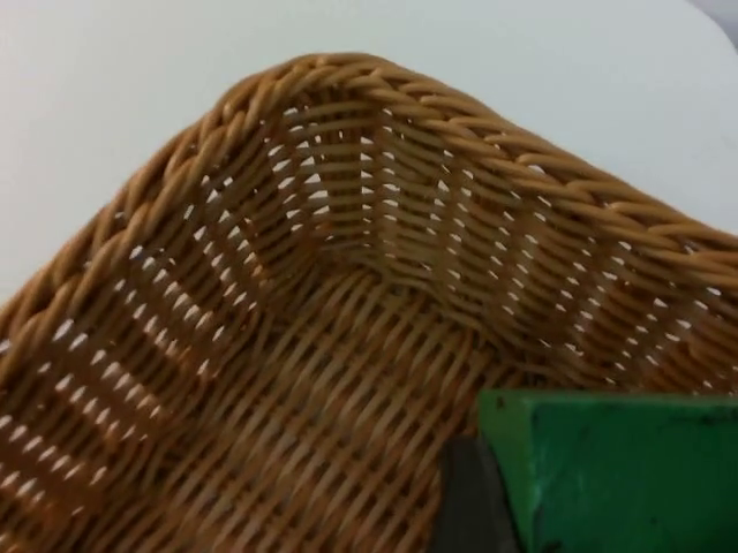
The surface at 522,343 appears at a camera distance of 21 centimeters.
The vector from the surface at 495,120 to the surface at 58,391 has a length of 13 centimeters.
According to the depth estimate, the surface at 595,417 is 9 centimeters from the camera.
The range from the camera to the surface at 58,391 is 17 centimeters.
